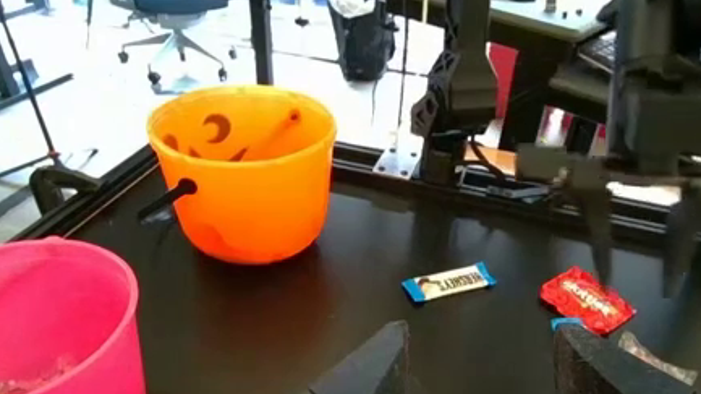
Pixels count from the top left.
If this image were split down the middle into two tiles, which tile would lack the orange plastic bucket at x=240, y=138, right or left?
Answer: Right
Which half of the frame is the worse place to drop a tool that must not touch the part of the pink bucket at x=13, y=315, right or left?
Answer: Left
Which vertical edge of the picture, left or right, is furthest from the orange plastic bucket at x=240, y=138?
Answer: Right
